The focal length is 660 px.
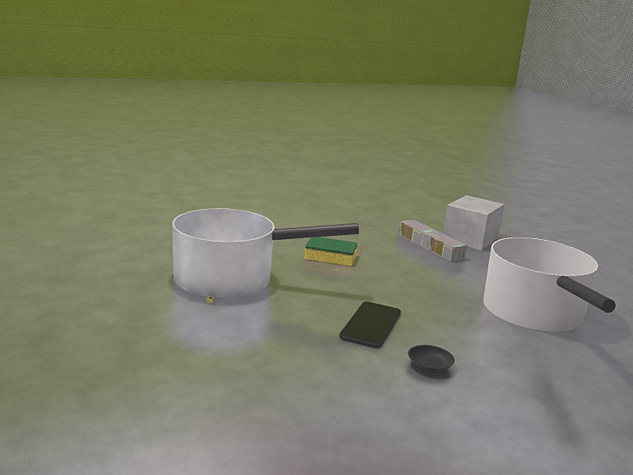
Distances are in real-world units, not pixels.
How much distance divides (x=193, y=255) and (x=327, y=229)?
260 mm

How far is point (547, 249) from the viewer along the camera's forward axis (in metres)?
1.38

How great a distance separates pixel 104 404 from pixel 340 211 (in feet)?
3.38

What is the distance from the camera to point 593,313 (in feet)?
4.38

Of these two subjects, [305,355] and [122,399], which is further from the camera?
[305,355]

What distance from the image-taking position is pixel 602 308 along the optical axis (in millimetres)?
1038

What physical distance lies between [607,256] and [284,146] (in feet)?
4.25

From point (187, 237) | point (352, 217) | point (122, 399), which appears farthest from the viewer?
point (352, 217)

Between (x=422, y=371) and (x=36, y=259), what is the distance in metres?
0.82

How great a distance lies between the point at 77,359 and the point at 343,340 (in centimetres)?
43.2

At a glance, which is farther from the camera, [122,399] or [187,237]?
[187,237]

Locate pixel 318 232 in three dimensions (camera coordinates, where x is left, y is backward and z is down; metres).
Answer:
(-0.004, -1.291, -0.010)

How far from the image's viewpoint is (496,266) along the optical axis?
1274 millimetres

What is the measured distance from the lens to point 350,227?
1.28 m

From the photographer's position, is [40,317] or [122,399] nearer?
[122,399]

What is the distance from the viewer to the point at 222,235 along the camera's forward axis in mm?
1423

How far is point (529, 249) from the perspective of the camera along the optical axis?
1.39m

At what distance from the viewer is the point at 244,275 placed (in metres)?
1.26

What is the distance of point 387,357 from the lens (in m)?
1.10

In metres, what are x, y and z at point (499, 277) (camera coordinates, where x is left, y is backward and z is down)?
(-0.349, -1.266, 0.076)

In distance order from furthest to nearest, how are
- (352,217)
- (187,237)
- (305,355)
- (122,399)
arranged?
(352,217) > (187,237) > (305,355) > (122,399)

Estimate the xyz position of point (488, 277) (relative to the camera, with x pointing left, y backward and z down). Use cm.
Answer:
(-34.0, -131.3, 7.9)

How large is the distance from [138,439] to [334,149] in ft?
6.10
